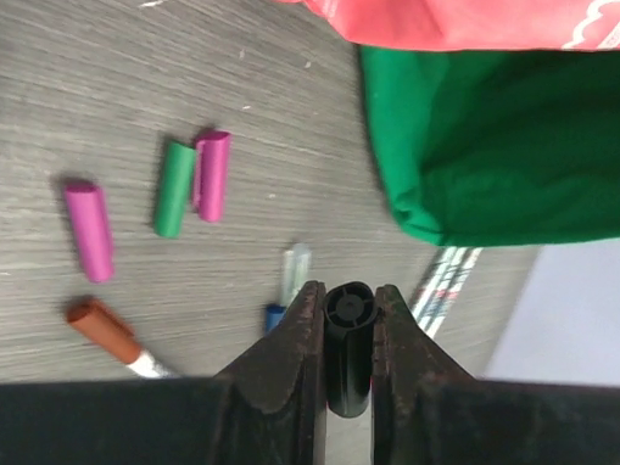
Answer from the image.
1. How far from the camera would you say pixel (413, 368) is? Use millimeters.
The camera is separated from pixel (413, 368) by 83mm.
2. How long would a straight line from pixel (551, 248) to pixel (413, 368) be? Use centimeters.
The distance from pixel (551, 248) to pixel (413, 368) is 74.5cm.
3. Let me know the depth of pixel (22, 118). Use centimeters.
Pixel (22, 118) is at a depth of 18.2cm.
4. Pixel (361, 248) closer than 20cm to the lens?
No.
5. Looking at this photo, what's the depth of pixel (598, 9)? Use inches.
Measured from the camera, pixel (598, 9) is 5.1in away.
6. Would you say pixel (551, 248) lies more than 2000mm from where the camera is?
No.
